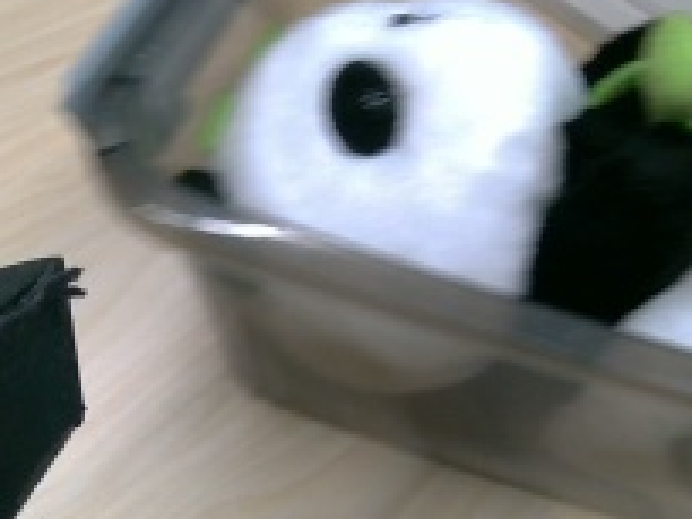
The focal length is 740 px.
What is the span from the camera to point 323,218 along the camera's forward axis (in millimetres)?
190

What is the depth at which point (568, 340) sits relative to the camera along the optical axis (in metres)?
0.145

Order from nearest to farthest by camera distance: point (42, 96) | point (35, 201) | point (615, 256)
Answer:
point (615, 256)
point (35, 201)
point (42, 96)

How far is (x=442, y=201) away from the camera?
18.2 centimetres

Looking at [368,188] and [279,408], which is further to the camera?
[279,408]

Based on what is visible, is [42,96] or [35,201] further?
[42,96]

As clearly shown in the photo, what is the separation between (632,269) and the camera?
7.04 inches

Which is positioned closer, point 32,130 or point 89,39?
point 32,130

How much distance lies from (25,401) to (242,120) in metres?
0.140

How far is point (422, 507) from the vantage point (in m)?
0.252

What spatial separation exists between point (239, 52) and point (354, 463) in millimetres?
143

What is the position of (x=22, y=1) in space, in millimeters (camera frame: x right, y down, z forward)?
(-166, -132, 378)

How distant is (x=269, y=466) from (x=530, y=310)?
0.141 m

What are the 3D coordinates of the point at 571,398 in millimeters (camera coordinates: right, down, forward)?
(57, 35, 184)

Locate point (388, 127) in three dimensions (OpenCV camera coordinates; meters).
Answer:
(0.011, -0.034, 0.191)

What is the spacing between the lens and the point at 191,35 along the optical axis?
0.194 meters

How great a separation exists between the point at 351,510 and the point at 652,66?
0.168 m

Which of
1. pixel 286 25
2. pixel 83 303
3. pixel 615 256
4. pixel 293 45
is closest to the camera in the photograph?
pixel 615 256

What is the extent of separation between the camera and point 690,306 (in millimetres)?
179

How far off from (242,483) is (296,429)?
2.6cm

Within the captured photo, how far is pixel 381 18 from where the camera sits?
20.4 cm

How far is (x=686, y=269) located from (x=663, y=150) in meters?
0.030

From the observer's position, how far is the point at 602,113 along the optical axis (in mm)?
193
